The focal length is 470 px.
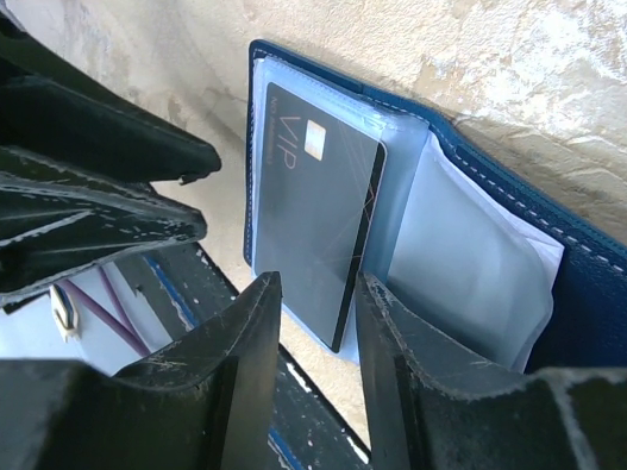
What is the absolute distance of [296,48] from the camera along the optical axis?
0.521 ft

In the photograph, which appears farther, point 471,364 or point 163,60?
point 163,60

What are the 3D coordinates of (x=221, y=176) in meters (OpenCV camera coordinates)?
(-0.045, -0.029, 0.230)

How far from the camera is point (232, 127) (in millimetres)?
207

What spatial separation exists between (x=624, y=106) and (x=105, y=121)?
0.149 m

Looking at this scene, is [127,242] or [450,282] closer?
[450,282]

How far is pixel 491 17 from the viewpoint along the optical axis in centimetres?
10.4

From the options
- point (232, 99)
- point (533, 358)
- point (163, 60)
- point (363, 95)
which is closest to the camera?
point (533, 358)

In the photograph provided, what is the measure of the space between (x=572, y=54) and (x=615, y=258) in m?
0.043

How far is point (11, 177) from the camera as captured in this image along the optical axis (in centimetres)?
13.2

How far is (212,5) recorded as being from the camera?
0.625 ft

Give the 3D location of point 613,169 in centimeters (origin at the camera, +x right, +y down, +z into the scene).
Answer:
(6.2, -1.4, 9.5)

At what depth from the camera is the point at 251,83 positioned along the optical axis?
0.177 m

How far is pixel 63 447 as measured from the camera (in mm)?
33

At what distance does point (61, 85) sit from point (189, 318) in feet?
0.633

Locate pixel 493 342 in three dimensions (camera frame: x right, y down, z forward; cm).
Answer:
(4.6, 2.7, 11.8)

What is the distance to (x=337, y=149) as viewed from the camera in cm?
13.7

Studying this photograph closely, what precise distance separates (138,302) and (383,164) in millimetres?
335

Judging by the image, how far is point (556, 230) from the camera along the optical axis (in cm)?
10.1

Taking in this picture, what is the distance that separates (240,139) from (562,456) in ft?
0.624

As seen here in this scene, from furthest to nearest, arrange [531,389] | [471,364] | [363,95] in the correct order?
[363,95] → [471,364] → [531,389]

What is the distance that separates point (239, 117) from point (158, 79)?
81 millimetres

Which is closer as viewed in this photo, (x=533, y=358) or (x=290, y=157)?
(x=533, y=358)
